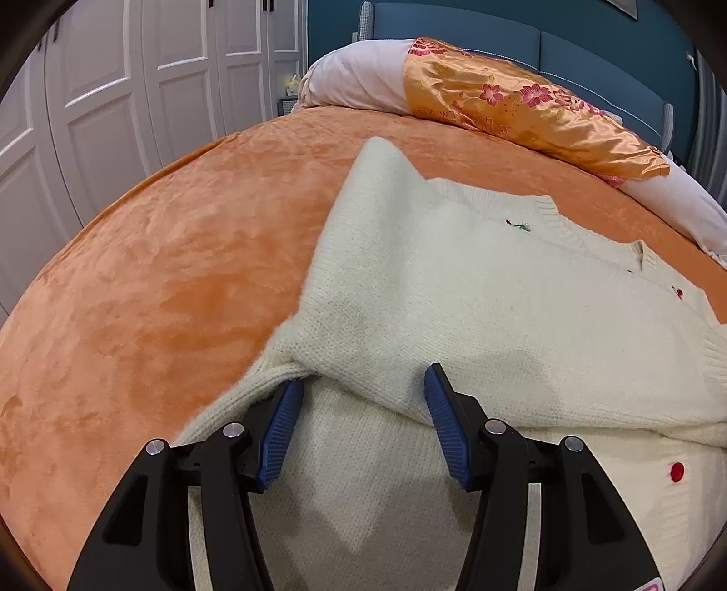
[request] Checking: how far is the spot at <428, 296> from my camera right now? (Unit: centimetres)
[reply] 13.1
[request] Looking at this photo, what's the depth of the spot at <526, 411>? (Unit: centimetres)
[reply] 9.6
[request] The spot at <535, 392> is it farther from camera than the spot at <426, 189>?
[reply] Nope.
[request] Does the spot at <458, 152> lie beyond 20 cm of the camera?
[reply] Yep.
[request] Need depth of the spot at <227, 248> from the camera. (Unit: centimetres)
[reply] 17.9
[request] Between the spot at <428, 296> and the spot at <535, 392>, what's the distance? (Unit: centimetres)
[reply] 6.7
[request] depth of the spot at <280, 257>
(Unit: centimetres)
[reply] 17.4
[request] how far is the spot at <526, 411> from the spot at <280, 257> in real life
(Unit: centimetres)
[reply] 16.2
